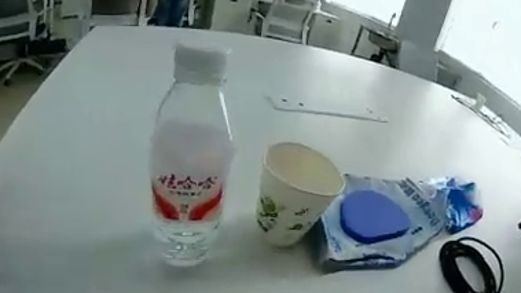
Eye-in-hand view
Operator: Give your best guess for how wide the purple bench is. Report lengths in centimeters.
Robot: not in this picture
Operator: Depth reading at the white bench at (80, 142) in centimeters?
Robot: 32.6
Operator: Measure the width of the paper cup from the image. Report lengths in centimeters.
Robot: 8.6
